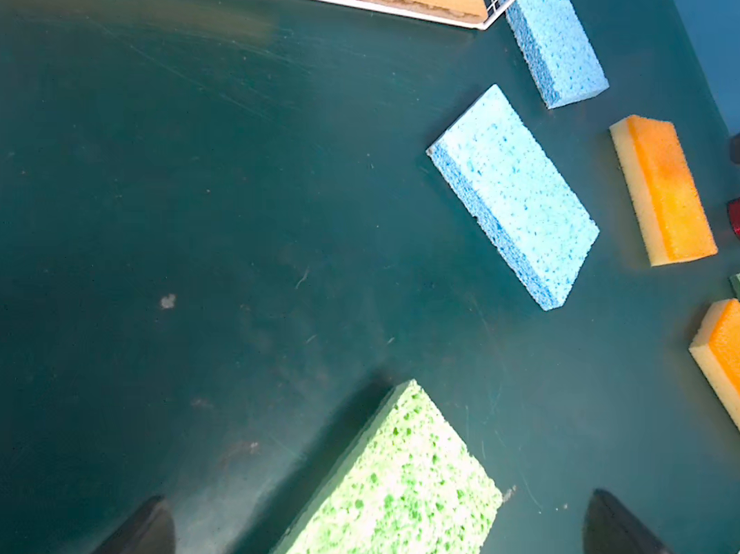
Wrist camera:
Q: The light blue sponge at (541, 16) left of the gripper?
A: No
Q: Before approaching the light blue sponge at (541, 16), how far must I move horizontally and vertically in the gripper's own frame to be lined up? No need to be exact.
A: Aligning the claw with the light blue sponge at (541, 16) in the gripper frame takes 13 cm to the right and 7 cm up.
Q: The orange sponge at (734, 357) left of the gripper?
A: No
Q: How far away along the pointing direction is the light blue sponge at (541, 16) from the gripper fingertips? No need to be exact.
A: The fingertips would draw level with the light blue sponge at (541, 16) after a forward move of 32 cm.
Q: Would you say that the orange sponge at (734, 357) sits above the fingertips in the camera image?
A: Yes.
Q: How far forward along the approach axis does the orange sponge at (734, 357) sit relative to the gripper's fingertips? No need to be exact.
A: The along-axis distance from the fingertips to the orange sponge at (734, 357) works out to 22 cm.
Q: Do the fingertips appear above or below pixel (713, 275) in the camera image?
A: The fingertips appear below pixel (713, 275) in the camera image.
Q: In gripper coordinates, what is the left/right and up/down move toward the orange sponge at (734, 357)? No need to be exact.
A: The in-plane displacement from the gripper axis to the orange sponge at (734, 357) amounts to 28 cm to the right and 15 cm down.
